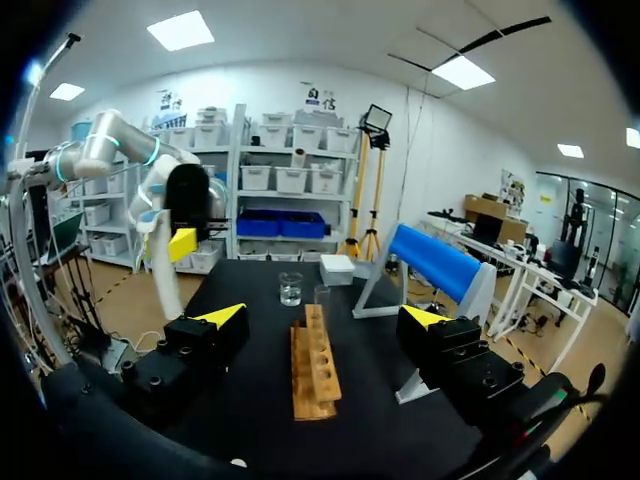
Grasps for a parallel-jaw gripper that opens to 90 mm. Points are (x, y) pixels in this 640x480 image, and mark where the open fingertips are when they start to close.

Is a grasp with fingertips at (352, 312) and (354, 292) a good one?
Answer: No

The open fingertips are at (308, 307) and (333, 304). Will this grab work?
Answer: Yes

